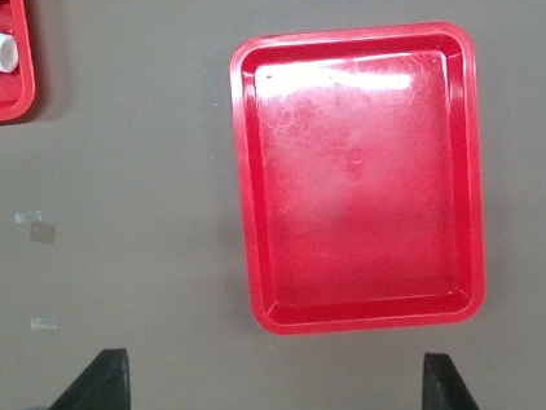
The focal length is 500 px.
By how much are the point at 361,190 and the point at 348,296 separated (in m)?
0.127

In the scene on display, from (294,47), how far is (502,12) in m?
0.236

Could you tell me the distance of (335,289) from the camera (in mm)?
590

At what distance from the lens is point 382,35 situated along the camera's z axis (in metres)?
0.515

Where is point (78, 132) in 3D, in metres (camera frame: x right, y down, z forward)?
(-0.224, -0.084, 0.593)

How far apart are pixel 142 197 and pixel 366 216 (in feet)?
0.857

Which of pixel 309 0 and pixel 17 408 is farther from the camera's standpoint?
pixel 17 408

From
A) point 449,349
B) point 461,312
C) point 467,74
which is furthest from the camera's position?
point 449,349

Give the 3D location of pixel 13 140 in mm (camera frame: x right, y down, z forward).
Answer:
(-300, -76, 602)

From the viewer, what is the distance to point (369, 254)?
0.581m

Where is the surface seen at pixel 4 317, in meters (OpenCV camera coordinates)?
(-0.323, 0.135, 0.636)

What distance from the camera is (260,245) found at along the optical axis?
569 millimetres

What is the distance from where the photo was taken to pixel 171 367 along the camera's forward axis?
0.626m

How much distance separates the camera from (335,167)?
0.569m

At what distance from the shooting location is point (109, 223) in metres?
0.606

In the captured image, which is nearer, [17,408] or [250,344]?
[250,344]

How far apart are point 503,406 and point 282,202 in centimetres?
36.5

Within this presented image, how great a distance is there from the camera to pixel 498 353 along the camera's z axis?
58.4 centimetres

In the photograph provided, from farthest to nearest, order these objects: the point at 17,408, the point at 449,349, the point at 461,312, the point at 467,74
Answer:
the point at 17,408
the point at 449,349
the point at 461,312
the point at 467,74

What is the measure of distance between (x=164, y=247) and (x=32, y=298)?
0.174 m

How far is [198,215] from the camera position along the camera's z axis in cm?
59.4

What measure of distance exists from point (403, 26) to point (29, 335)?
568 mm
